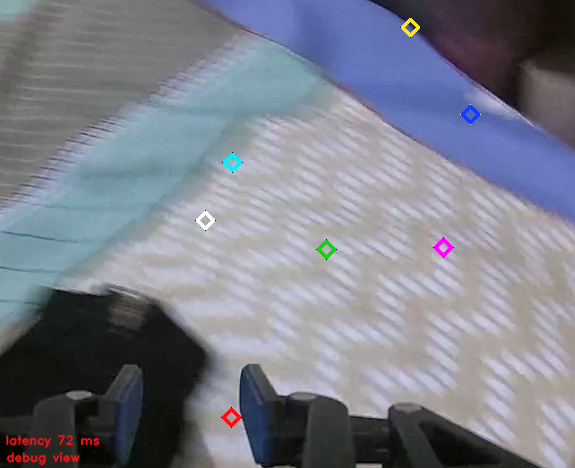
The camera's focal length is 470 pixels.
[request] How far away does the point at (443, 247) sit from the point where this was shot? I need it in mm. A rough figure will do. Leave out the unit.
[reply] 260
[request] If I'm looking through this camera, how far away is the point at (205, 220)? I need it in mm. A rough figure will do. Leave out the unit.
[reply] 314
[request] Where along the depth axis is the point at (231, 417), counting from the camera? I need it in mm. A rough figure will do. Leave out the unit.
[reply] 216
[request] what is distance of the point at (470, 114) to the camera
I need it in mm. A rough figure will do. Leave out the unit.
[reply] 338
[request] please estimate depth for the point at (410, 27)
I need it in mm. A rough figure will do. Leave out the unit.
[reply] 424
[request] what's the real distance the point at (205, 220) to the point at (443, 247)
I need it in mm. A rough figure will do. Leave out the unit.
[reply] 153
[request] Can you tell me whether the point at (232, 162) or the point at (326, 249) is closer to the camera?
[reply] point at (326, 249)
